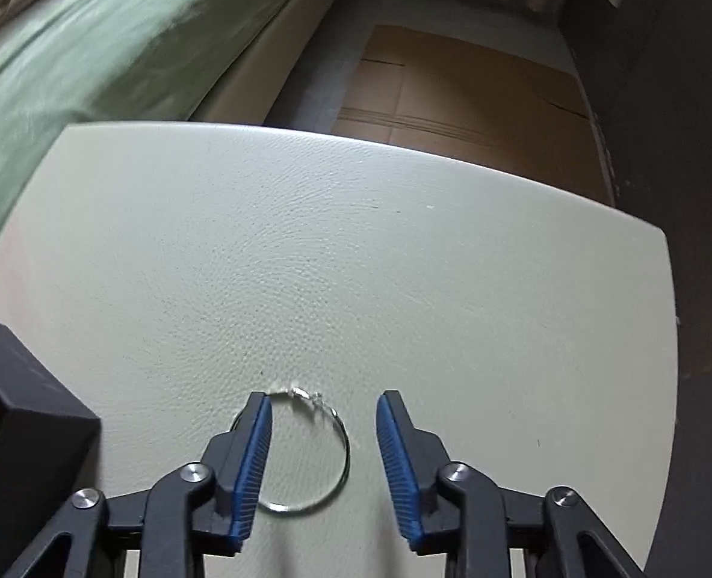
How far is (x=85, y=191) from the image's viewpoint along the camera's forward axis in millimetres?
186

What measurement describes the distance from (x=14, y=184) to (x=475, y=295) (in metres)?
0.342

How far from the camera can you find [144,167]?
19.1 cm

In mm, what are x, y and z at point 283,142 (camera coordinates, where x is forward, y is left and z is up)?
(196, 39, 84)

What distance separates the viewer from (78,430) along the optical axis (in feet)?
0.401

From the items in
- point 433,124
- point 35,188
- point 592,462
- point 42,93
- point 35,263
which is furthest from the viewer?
point 433,124

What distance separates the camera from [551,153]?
2.555 feet

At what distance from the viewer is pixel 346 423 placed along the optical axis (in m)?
0.142

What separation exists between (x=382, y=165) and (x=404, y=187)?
0.061 ft

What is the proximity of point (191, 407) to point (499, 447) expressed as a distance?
5.23 inches

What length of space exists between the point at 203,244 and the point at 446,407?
0.136 m

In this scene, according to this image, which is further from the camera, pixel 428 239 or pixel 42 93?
pixel 42 93

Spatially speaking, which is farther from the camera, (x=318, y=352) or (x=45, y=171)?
(x=45, y=171)

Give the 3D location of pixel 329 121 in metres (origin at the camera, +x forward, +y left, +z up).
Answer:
(0.799, 0.055, 0.389)

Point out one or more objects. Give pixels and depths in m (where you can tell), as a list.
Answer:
- box [15,424]: 0.083 m
- thin silver hoop [310,455]

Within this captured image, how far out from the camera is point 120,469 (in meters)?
0.130

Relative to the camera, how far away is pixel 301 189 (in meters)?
0.183

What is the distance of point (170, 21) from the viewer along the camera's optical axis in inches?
12.02
